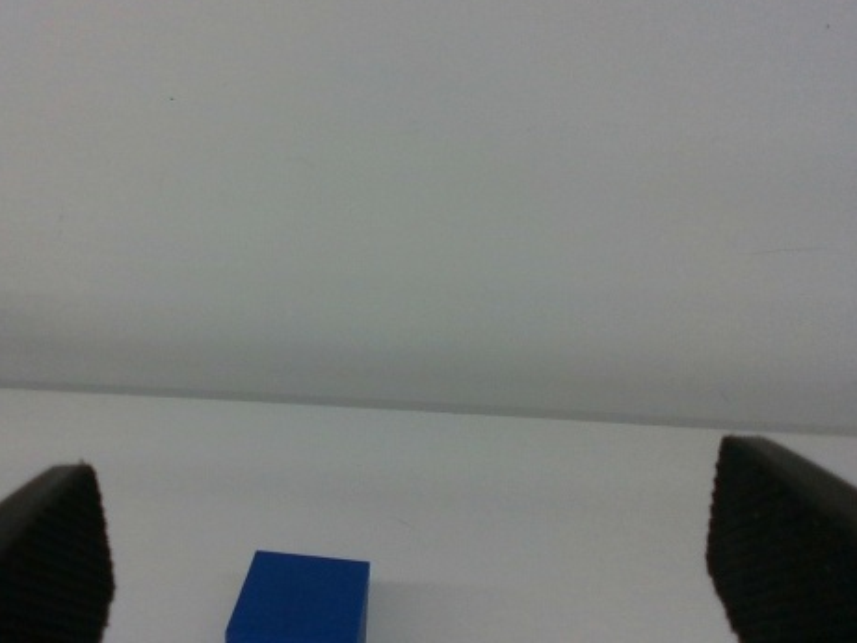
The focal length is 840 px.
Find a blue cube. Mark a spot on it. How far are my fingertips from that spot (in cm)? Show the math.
Where the fingertips would meet: at (420, 539), depth ~ 11.9 cm
Blue cube: at (303, 593), depth ~ 37.4 cm
Forward = object depth - fingertip depth = 37.4 - 11.9 = 25.5 cm
Right of the fingertips ~ -3.6 cm
Down from the fingertips ~ 9.3 cm
Straight-line distance = sqrt(forward**2 + right**2 + down**2) = sqrt(25.5**2 + (-3.6)**2 + 9.3**2) = 27.4 cm
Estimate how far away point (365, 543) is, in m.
0.46
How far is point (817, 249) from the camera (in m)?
0.61
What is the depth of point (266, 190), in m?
0.60
